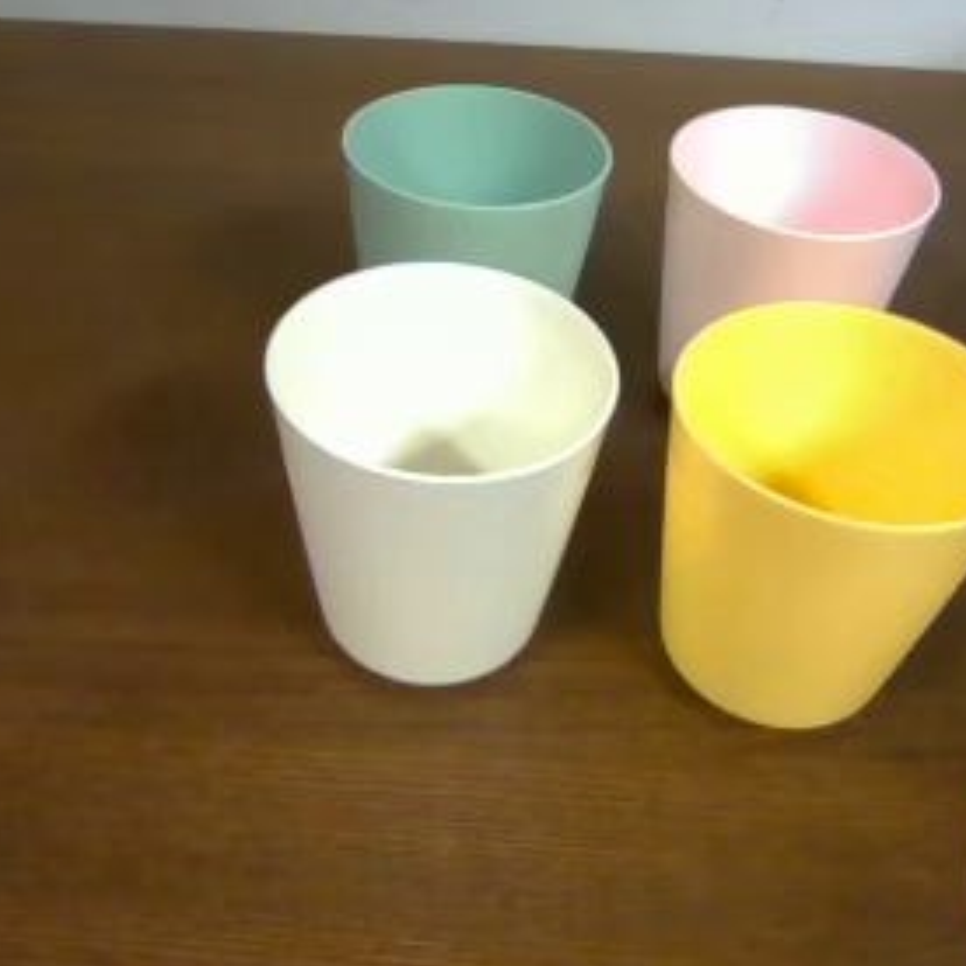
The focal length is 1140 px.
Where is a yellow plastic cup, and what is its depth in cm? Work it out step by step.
Pixel: (855, 435)
Endpoints: (676, 668), (923, 328)
Apparent size = sqrt((923 - 676)^2 + (668 - 328)^2) = 420 px
Actual size ≈ 10.2 cm
Distance = focal length * actual size / apparent size = 1140 * 10.2 / 420 = 27.7 cm
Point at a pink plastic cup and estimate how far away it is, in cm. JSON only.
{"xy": [803, 194], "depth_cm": 36.1}
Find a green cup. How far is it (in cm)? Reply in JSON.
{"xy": [474, 159], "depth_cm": 36.7}
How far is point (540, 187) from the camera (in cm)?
36.2
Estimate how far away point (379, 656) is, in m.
0.28
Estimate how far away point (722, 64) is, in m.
0.59
